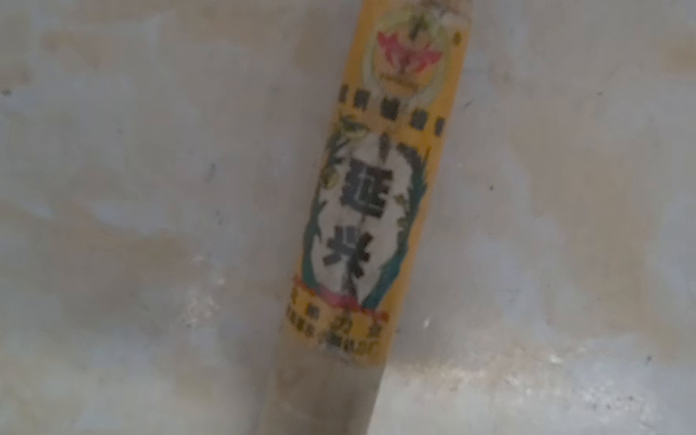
Q1. Between the labelled sickle near x=378, y=164 and pixel x=594, y=424, which is at greater depth?
A: the labelled sickle near x=378, y=164
B: pixel x=594, y=424
A1. B

Q2. What's the distance between pixel x=567, y=71 and pixel x=594, y=424?
A: 3 inches
B: 5 inches
A2. A

Q3. Would pixel x=223, y=434 be farther from the viewpoint than pixel x=442, y=6?
A: Yes
B: No
A3. A

Q4. Need depth of pixel x=567, y=71 from the camera.
A: 4 inches
B: 7 inches
A4. A

Q5. What is the distance between the camera and pixel x=546, y=245?
A: 4 inches
B: 2 inches
C: 10 inches
A5. A

Q6. Find the distance between pixel x=340, y=79 and the camera.
A: 1 inch
B: 2 inches
C: 4 inches
A6. C

Q7. The labelled sickle near x=378, y=164 and pixel x=546, y=245: distance?
A: 1 inch
B: 2 inches
C: 4 inches
A7. B

